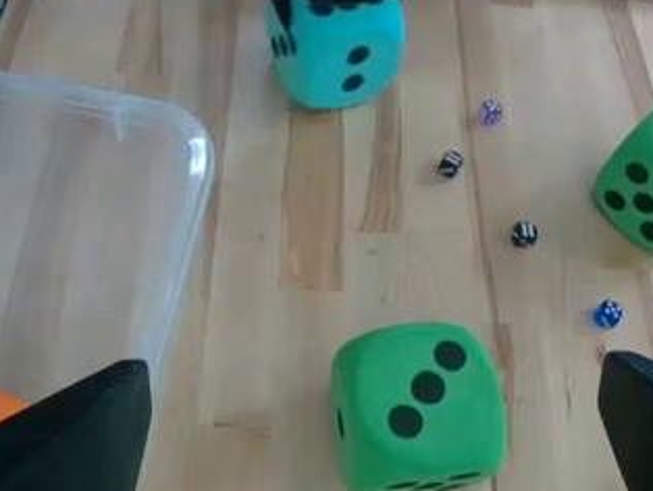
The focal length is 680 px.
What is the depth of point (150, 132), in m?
0.321
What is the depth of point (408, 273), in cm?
46.1
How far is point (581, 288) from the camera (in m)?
0.470
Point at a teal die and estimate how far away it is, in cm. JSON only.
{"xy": [337, 50], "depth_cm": 46.7}
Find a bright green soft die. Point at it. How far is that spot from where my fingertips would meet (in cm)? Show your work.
Where the fingertips would meet: at (393, 394), depth ≈ 10.9 cm
Bright green soft die: at (416, 383), depth ≈ 34.0 cm
Forward = object depth − fingertip depth = 34.0 − 10.9 = 23.1 cm
Right of the fingertips ≈ 3.4 cm
Down from the fingertips ≈ 3.4 cm
Distance = √(forward² + right² + down²) = √(23.1² + 3.4² + 3.4²) = 23.6 cm
